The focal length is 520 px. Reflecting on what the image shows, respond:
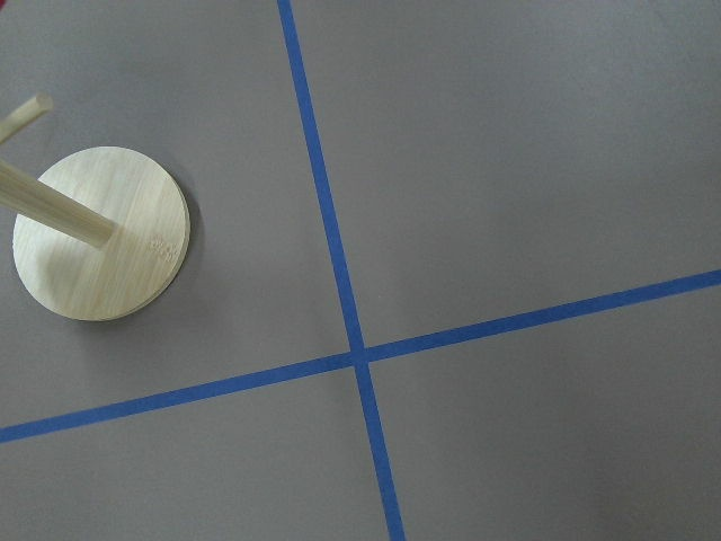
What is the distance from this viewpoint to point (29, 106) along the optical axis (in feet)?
0.72

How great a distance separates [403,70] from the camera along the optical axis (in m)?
0.40

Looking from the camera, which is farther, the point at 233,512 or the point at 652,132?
the point at 652,132

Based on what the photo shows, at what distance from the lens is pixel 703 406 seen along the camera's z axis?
34.7cm

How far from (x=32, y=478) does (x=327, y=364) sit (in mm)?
217

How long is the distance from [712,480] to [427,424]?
7.39 inches

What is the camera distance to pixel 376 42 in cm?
40.3

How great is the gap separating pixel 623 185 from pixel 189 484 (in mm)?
367

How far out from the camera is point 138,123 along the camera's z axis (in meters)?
0.40

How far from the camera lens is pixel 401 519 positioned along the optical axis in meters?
0.34

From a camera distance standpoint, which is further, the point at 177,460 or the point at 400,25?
the point at 400,25

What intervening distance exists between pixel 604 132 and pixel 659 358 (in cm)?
16.5

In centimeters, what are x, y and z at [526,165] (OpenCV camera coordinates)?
(12.0, -7.9, 38.0)

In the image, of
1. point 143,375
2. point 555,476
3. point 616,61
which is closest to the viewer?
point 555,476

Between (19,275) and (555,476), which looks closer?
(555,476)

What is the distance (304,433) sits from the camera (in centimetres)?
35.5

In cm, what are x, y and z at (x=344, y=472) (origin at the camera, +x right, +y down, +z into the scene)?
(-1.1, 13.3, 35.0)

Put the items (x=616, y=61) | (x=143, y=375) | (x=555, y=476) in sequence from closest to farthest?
(x=555, y=476)
(x=143, y=375)
(x=616, y=61)

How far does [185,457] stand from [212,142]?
0.744 ft

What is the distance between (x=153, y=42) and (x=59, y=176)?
0.421 feet

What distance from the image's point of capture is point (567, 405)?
351 mm

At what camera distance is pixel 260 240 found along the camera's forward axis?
380 millimetres

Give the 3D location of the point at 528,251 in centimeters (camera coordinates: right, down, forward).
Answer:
(11.8, -1.5, 37.0)
